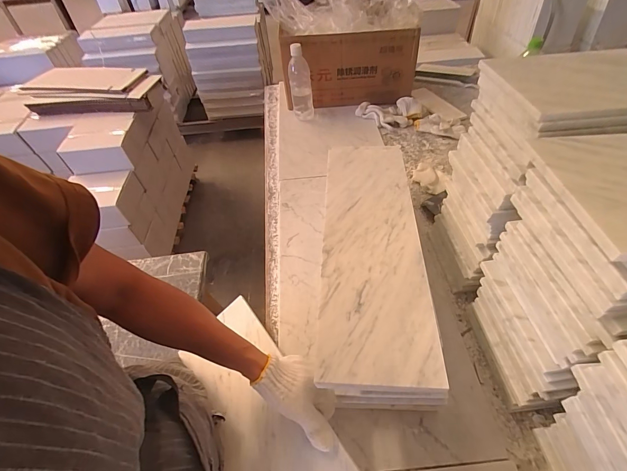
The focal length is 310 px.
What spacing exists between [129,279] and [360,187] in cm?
37.8

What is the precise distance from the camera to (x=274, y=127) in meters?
0.986

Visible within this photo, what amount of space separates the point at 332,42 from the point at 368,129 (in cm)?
25.2

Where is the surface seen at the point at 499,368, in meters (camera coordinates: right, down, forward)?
(0.270, 0.193, 0.435)

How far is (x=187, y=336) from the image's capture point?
1.244 ft

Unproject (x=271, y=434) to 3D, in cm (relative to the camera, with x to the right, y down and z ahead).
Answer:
(-5.5, 26.7, 40.9)

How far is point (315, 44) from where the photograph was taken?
855mm

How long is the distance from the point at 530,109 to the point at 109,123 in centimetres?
160.8

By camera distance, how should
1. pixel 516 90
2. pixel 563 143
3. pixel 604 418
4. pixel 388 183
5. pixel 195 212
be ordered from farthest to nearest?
pixel 195 212
pixel 388 183
pixel 516 90
pixel 563 143
pixel 604 418

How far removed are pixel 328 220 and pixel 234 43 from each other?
2.346 metres

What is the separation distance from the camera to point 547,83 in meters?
0.342

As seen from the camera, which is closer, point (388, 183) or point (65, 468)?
point (65, 468)

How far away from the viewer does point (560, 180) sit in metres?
0.264

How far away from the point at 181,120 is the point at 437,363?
2750 mm

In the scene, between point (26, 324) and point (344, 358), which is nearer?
point (26, 324)

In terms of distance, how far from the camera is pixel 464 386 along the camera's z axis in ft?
1.453

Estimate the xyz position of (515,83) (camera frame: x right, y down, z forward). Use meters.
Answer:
(0.233, -0.175, 0.348)

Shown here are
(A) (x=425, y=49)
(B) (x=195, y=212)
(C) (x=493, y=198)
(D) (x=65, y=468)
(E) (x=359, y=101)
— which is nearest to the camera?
(D) (x=65, y=468)

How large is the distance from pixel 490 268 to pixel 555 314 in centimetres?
12.3

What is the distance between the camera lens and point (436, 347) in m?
0.361

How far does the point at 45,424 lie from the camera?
16.3 centimetres

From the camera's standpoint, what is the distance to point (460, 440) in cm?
40.5

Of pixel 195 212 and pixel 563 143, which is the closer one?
pixel 563 143
